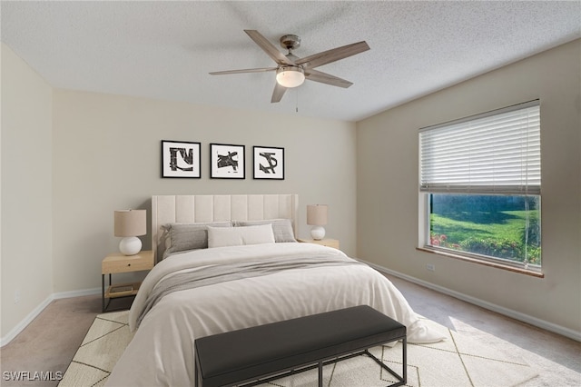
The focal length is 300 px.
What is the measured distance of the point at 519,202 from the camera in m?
3.17

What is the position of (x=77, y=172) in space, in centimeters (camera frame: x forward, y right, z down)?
(380, -271, -27)

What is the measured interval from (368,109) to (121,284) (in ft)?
14.1

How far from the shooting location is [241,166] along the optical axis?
4.62 metres

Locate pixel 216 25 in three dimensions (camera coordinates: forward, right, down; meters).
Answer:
(2.36, -0.59, -1.33)

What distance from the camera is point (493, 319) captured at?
3086 millimetres

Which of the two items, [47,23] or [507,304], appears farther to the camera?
[507,304]

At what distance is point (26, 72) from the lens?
3.05 metres

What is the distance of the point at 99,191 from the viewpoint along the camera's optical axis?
3.90m

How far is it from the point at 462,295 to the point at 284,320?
2.60 m

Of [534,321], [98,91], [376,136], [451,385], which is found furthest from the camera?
[376,136]

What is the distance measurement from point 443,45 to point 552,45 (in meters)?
1.02

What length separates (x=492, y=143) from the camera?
11.0 ft

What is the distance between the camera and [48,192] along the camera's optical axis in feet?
11.9

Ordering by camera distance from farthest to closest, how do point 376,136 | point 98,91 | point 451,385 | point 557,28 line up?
point 376,136, point 98,91, point 557,28, point 451,385

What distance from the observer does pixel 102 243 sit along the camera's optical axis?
12.8ft

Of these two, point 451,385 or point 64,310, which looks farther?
point 64,310

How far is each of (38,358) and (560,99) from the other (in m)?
5.02

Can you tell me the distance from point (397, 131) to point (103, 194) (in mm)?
4310

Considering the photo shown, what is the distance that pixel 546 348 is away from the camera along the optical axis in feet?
8.20

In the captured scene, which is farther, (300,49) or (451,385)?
(300,49)

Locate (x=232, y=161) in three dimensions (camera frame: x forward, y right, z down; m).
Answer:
(4.57, -0.88, -0.49)

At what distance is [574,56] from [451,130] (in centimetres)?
134
